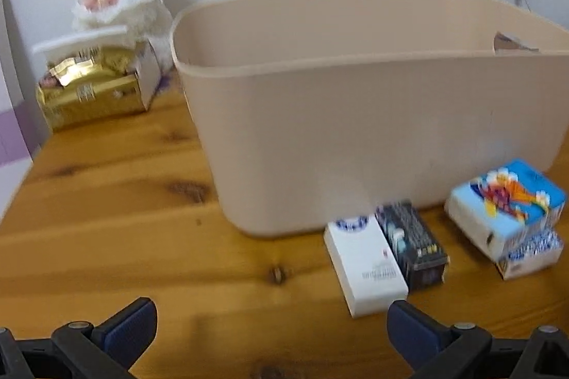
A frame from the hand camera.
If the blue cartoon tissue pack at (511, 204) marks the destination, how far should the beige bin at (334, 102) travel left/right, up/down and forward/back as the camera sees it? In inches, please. right by 4.3 / down by 1.9 / forward by 0.6
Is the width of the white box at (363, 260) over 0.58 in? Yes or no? yes
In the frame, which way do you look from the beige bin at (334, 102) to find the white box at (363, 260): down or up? down
